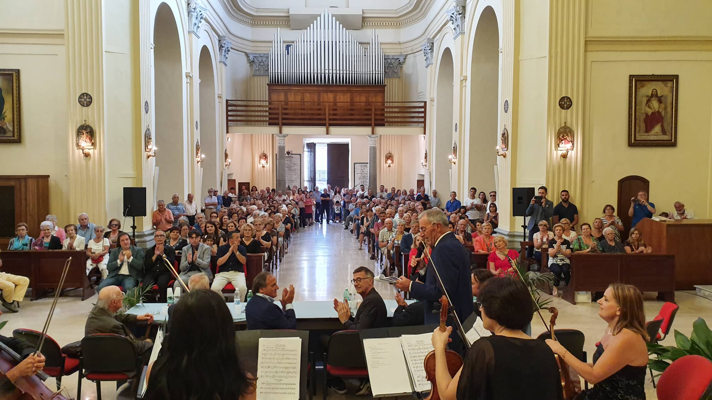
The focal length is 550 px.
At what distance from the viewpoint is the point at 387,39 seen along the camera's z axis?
23.2 metres

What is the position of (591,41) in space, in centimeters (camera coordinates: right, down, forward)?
(443, -299, 1044)

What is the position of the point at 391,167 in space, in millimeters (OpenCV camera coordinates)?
(1571, -1446, 24547)

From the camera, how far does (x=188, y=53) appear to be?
1510cm

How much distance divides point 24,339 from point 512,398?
3.57m

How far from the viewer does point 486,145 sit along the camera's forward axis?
14.8 meters

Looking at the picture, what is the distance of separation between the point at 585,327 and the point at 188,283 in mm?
4981

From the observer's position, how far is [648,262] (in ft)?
27.2

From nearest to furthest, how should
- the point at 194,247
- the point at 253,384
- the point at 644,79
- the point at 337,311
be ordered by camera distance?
the point at 253,384 → the point at 337,311 → the point at 194,247 → the point at 644,79

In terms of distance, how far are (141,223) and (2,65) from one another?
3718 mm

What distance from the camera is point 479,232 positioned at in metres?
9.70

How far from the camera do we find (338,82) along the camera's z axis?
22.3 meters

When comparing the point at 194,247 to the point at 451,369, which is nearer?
the point at 451,369

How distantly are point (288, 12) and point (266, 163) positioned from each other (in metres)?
6.40

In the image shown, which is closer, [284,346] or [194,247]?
[284,346]

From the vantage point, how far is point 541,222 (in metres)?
9.19

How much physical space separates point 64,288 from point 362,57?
52.5ft

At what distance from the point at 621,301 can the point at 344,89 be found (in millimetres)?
20004

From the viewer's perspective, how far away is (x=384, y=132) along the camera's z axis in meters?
21.7

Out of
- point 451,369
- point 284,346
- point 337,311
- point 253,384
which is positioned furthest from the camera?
point 337,311

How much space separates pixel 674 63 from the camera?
34.4 ft

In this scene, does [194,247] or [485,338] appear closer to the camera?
[485,338]

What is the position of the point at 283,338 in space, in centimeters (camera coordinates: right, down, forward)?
(-49, 93, 374)
